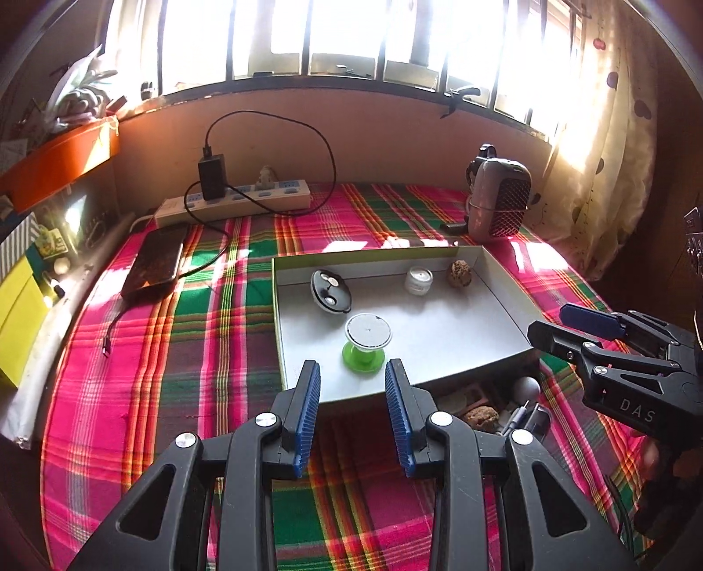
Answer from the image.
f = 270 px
In this picture, how far from the camera is the small heater at (501,202)? Roughly is fine.
32 cm
In this picture, how far from the camera is the black round lid at (330,290)? Roughly is fine.
24 cm
In this picture, how far from the camera is the shallow white box at (496,281)? Roughly is fine.
28 cm
In this picture, how far from the camera is the brown textured nut at (459,274)? Roughly is fine.
27 cm
